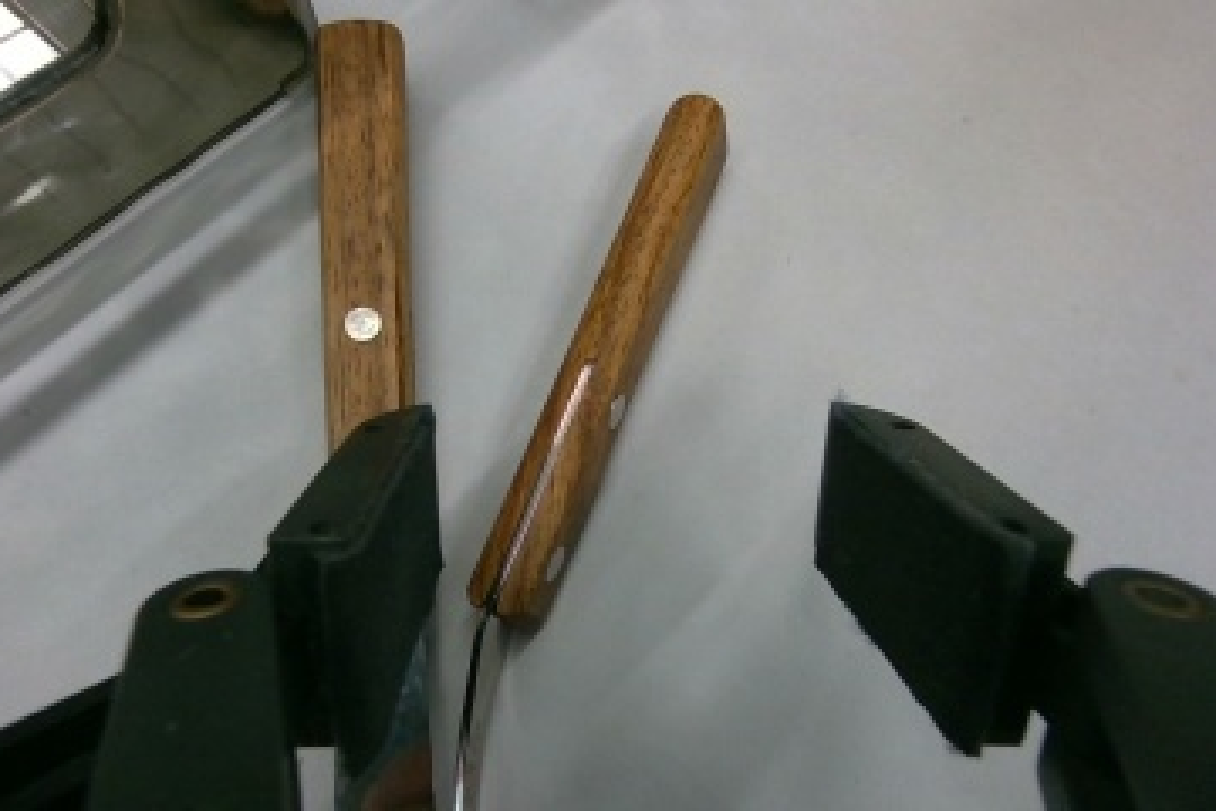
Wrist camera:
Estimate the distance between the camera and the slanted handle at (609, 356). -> 11.9 cm
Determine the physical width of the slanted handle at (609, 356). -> 1.3 cm
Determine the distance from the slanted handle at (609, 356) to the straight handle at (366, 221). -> 4.8 cm
